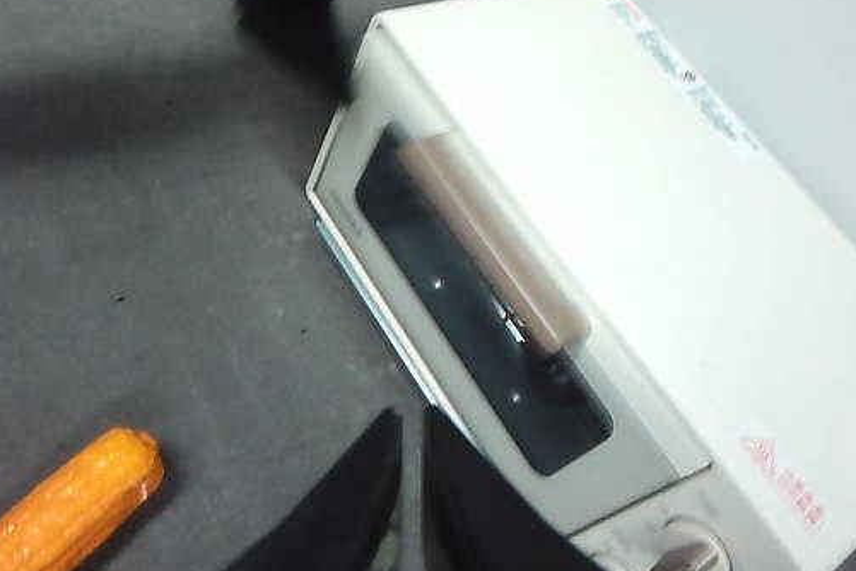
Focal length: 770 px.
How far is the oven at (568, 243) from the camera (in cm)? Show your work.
Real span ≈ 36.0 cm
Endpoints: (369, 26), (850, 552)
Span in pixels = sqrt((850 - 369)^2 + (552 - 26)^2) = 713 px
Distance = focal length * real span / span in pixels = 770 * 36.0 / 713 = 38.9 cm
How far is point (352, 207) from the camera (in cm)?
53.7
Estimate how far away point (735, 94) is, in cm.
77.5
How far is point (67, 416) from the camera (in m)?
0.45
